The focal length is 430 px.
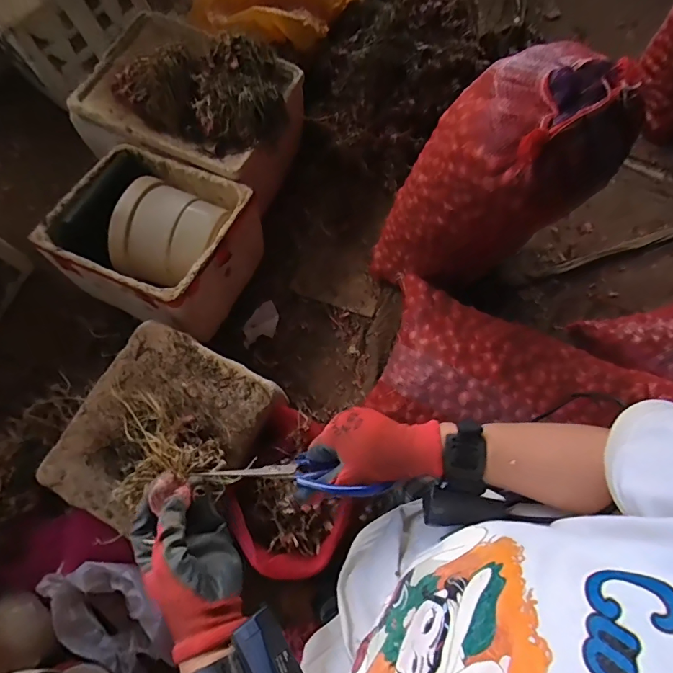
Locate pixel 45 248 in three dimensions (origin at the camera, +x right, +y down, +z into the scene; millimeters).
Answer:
(-787, -236, 1162)

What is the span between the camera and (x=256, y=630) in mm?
330

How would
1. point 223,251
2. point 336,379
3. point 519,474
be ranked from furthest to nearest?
point 336,379, point 223,251, point 519,474

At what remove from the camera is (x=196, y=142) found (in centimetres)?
129.2

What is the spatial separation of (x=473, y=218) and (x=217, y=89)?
2.717ft

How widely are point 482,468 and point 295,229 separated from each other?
1.381 meters

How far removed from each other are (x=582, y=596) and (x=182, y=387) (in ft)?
3.275

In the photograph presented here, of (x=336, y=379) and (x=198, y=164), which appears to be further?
(x=336, y=379)

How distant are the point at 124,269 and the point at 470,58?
5.068 feet

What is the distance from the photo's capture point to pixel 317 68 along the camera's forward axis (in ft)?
5.312

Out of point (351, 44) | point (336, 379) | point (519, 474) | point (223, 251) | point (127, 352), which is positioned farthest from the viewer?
point (351, 44)

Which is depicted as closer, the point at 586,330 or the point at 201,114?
the point at 201,114

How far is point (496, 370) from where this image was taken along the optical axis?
45.17 inches

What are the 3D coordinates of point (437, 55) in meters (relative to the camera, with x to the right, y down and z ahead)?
(0.398, -1.111, 1.703)

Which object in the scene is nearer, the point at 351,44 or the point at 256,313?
the point at 256,313

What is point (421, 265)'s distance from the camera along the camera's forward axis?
1364 millimetres

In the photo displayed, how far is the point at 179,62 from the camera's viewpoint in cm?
121.7

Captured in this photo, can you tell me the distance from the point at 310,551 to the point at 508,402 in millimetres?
631

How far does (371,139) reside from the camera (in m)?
1.716

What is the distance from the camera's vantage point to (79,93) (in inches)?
51.74

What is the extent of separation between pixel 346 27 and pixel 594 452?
6.057 feet

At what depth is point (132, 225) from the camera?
1185mm

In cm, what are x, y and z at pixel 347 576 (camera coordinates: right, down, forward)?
(1.2, 26.4, 47.2)
